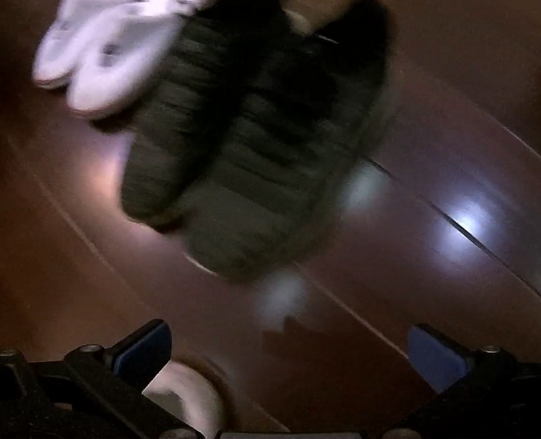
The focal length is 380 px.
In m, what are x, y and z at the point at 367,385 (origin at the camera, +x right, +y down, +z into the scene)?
(0.079, 0.138, 0.286)

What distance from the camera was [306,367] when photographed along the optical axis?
0.981ft

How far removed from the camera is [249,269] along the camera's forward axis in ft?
1.062

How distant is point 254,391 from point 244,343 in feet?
0.139

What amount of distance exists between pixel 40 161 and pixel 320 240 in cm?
34.8

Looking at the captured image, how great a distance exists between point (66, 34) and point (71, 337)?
1.206 ft

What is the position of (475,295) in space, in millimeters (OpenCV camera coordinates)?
(174, 63, 285)

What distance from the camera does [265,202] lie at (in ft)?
0.948

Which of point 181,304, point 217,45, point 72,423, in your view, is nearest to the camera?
point 72,423

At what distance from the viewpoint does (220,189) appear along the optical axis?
29.9 cm

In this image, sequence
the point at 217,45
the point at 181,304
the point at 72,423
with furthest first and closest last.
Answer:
the point at 181,304
the point at 217,45
the point at 72,423

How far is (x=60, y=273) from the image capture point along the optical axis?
36.4 centimetres

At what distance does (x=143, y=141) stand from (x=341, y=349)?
25.1 centimetres

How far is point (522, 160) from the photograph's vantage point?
30.0 centimetres

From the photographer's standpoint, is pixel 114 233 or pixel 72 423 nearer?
pixel 72 423

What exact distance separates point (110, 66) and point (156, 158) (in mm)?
150

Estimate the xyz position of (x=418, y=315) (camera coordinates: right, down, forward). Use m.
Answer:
(0.122, 0.079, 0.290)

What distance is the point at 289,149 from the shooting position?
0.279m

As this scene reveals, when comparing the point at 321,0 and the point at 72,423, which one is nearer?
the point at 72,423

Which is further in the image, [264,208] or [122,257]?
[122,257]

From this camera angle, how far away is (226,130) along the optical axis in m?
0.304

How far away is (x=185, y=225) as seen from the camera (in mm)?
342

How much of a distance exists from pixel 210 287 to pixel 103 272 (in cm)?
11.7
